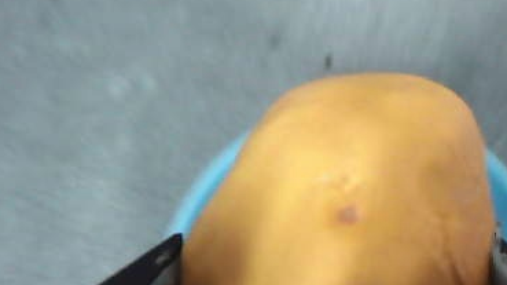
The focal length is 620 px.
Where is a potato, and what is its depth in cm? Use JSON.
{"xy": [337, 256], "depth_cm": 9.6}
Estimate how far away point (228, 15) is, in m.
0.263
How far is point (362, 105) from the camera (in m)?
0.114
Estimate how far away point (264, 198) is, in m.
0.106
